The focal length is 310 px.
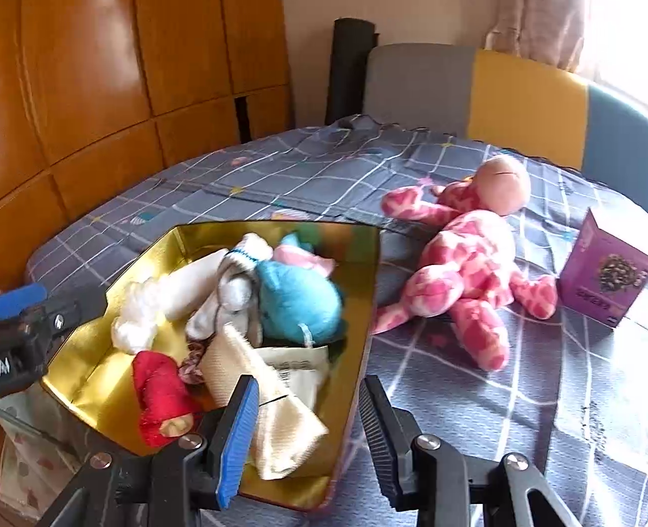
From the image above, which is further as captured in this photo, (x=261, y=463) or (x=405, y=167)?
(x=405, y=167)

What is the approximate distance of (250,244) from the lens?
11.46 inches

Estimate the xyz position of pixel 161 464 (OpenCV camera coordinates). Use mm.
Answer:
(-40, 48, 56)

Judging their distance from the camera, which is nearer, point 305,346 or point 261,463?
point 261,463

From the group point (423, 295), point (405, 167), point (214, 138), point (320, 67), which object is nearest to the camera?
point (423, 295)

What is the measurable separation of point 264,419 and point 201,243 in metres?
0.29

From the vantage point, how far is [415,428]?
0.269 feet

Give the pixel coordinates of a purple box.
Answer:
(605, 271)

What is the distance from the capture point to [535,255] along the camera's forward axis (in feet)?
1.22

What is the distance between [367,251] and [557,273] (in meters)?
0.27

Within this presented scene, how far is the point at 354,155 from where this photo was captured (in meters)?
0.67

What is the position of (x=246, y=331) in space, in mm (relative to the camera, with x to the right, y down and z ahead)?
(-67, 57, 254)

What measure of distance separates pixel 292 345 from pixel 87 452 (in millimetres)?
235

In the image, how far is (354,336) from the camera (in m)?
0.27

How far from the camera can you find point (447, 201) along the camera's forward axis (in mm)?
378

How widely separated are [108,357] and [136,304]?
7.3 centimetres

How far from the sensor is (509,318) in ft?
0.92

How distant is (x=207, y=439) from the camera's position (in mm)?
71
